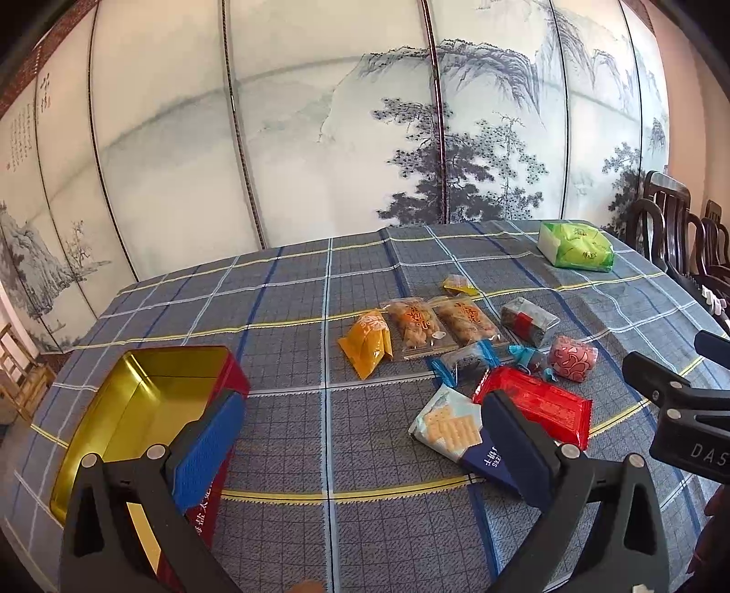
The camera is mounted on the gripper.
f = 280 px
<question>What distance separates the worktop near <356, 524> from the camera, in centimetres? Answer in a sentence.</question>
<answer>From the lens, the worktop near <356, 524> is about 15.3 cm away.</answer>
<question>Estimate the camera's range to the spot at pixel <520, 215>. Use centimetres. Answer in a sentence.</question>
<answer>From where the picture was taken, the spot at pixel <520, 215> is about 75.1 cm away.</answer>
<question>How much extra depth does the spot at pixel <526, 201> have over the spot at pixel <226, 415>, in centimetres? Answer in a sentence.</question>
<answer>Compared with the spot at pixel <226, 415>, the spot at pixel <526, 201> is farther from the lens by 63.7 cm.</answer>
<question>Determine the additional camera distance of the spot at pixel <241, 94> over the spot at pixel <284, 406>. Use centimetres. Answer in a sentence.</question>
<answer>Depth-wise, the spot at pixel <241, 94> exceeds the spot at pixel <284, 406> by 23.7 cm.</answer>
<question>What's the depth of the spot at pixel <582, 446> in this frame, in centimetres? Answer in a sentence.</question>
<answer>The estimated depth of the spot at pixel <582, 446> from the camera is 14.9 cm.</answer>
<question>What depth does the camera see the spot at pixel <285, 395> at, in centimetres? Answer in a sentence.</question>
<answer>Looking through the camera, the spot at pixel <285, 395> is about 25.7 cm away.</answer>
